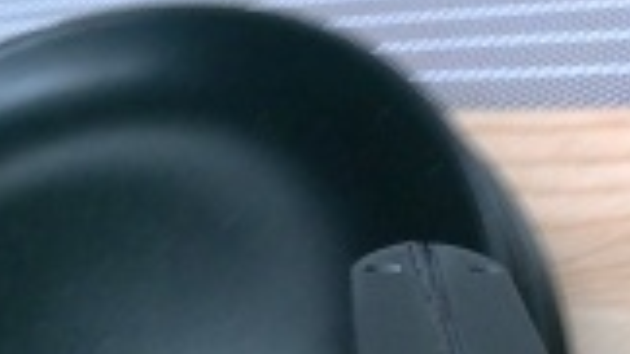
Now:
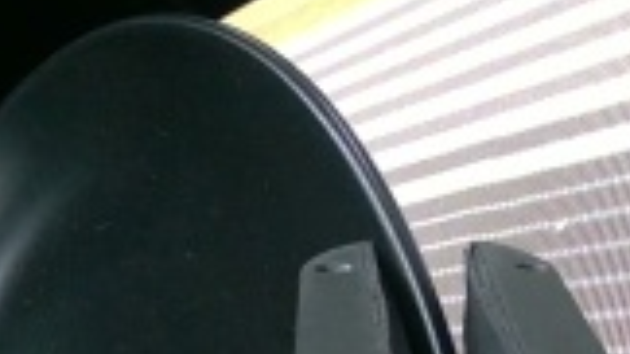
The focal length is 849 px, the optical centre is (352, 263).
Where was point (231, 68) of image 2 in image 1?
moved
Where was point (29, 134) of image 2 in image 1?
moved
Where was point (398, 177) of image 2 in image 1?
out of view
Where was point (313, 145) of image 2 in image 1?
moved
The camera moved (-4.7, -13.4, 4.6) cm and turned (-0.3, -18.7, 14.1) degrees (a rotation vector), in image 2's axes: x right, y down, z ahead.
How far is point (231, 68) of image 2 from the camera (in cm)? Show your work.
In image 1: it moved, so can't triangulate
Depth by eye ≈ 16.3 cm
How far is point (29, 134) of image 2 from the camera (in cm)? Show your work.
In image 1: it moved, so can't triangulate
Depth by eye ≈ 21.2 cm
